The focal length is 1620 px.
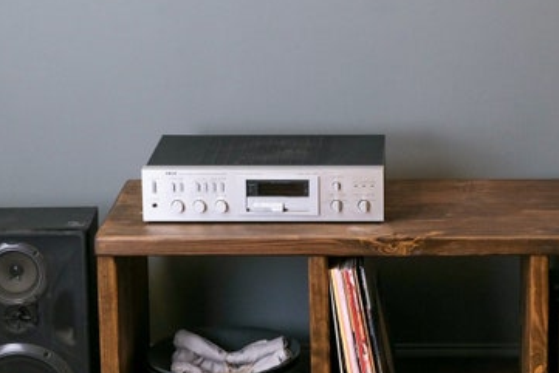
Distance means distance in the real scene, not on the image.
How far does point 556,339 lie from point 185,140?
0.73 meters

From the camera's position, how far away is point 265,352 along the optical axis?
2905 millimetres

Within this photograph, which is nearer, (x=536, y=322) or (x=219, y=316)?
(x=536, y=322)

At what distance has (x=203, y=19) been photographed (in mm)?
2931

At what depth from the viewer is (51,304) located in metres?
2.75

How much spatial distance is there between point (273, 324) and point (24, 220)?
550mm

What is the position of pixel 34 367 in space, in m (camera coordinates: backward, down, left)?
(-2.78, 0.31, 0.41)

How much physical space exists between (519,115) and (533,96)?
1.7 inches

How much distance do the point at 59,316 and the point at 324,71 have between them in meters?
0.64

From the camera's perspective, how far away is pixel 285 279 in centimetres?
305

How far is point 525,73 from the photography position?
290cm

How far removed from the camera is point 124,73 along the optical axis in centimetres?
297

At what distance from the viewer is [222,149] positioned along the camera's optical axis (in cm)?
275

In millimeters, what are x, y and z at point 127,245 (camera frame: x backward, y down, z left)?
(-2620, 94, 242)

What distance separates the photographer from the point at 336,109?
9.66 feet

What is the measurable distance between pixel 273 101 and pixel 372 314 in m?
0.49

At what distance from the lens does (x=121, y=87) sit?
2975 millimetres

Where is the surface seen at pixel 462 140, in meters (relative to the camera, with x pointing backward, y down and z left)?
(-2.95, -0.08, -0.33)

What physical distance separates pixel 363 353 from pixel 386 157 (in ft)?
1.45
